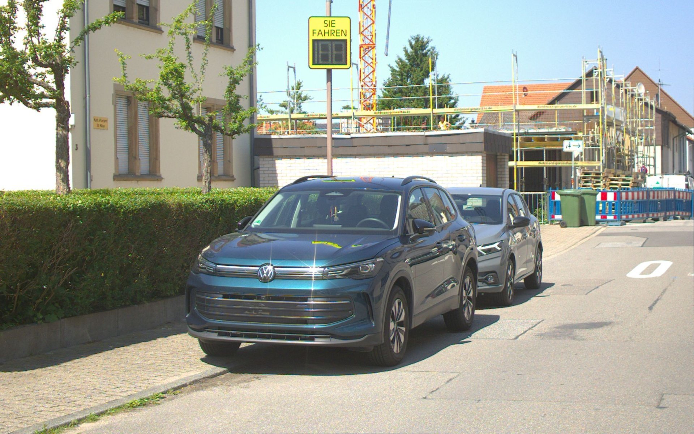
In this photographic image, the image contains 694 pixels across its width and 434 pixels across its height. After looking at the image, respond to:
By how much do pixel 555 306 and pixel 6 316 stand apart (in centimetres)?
738

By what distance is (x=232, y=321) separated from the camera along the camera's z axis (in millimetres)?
10460

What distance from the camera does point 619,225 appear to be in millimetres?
36274

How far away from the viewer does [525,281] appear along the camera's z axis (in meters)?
16.3

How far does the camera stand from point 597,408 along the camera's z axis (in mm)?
8745

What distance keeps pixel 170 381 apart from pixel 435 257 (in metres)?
2.80

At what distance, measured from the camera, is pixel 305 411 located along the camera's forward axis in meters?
8.91

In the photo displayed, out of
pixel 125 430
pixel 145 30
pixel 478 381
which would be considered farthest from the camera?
pixel 145 30

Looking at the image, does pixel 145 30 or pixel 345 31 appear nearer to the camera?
pixel 345 31

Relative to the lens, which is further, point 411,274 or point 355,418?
point 411,274

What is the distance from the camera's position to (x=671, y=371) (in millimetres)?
10353

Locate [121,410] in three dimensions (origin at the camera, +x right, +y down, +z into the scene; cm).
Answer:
(-158, 139, 880)

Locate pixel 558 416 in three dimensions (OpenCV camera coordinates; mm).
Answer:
(1471, 1389, 8521)

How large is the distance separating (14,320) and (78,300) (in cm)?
65

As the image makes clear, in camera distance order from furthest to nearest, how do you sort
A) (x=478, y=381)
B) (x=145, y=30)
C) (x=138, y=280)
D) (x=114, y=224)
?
(x=145, y=30)
(x=138, y=280)
(x=114, y=224)
(x=478, y=381)

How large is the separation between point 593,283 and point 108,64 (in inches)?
468

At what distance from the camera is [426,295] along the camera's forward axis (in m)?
11.6

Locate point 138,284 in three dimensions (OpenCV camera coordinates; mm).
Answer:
(-2131, 733, 12819)

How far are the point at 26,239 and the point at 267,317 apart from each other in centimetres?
213

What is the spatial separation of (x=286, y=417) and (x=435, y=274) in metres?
3.37

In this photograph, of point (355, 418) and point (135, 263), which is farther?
point (135, 263)

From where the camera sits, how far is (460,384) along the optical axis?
390 inches

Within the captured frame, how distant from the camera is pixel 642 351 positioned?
1150cm
